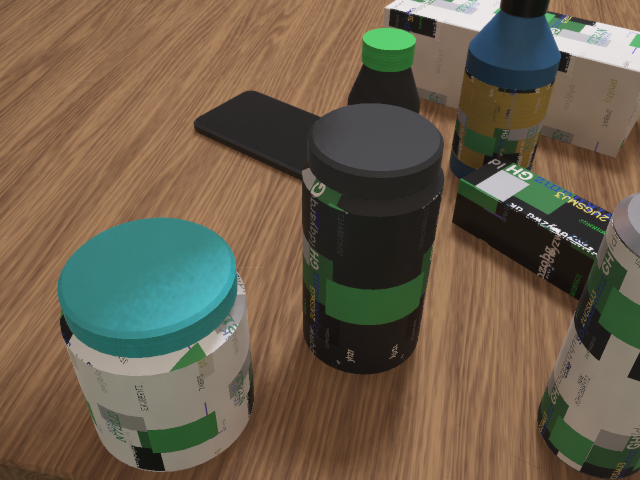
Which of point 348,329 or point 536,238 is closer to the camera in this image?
point 348,329

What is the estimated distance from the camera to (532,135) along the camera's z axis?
45.7 cm

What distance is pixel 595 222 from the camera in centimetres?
39.5

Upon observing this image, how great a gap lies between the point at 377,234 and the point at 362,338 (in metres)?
0.068

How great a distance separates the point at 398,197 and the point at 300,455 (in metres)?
0.134

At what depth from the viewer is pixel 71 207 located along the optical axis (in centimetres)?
46.0

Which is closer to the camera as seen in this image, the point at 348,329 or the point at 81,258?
the point at 81,258

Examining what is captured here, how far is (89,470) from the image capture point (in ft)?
1.013

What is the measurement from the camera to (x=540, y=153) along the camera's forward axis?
51.9 centimetres

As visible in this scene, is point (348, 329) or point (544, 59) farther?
point (544, 59)

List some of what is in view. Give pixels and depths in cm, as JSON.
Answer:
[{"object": "jar", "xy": [368, 234], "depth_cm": 28.4}]

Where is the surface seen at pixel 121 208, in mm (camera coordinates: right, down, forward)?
(-138, -22, 459)

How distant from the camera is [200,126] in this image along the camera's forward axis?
529 mm

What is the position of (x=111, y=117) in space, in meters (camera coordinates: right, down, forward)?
(-0.174, -0.102, 0.553)

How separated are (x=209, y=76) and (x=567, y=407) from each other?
44.3 cm

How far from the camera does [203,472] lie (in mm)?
309

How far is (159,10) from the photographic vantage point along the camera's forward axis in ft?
2.389

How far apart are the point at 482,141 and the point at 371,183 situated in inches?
8.50
